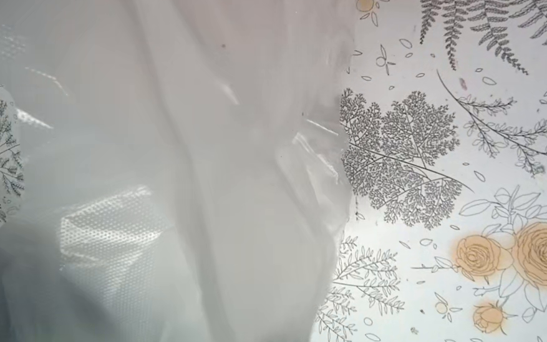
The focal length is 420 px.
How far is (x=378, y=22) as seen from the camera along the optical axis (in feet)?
0.975

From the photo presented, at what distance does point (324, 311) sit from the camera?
0.347 meters

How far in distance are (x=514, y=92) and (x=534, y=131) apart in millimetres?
27

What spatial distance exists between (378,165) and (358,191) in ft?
0.081

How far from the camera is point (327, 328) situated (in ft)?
1.146

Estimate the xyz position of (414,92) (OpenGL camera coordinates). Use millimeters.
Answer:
(101, 53, -294)

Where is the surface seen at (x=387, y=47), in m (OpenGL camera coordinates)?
(0.084, 0.085, -0.297)

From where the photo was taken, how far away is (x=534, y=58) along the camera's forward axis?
260 millimetres

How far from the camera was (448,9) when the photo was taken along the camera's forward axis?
0.276 meters

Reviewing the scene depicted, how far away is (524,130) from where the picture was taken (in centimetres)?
26.9

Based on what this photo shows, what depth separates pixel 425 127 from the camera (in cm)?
29.5

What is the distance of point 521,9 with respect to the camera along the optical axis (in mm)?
259

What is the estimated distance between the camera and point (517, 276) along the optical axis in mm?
285

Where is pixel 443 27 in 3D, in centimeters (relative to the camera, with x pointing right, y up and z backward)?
(11.8, 9.3, -28.0)
